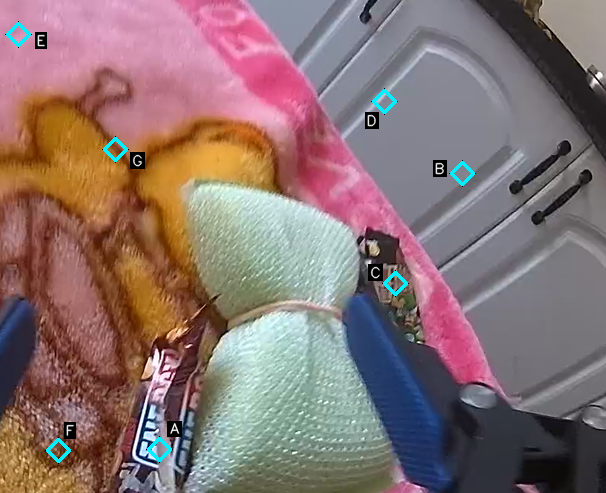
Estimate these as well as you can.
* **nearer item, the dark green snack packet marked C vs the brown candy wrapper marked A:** The brown candy wrapper
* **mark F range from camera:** 0.11m
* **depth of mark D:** 0.80m
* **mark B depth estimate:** 0.76m
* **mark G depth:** 0.19m
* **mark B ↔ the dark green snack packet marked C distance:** 0.57m
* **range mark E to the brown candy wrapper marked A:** 0.20m
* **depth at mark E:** 0.18m
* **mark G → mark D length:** 0.68m
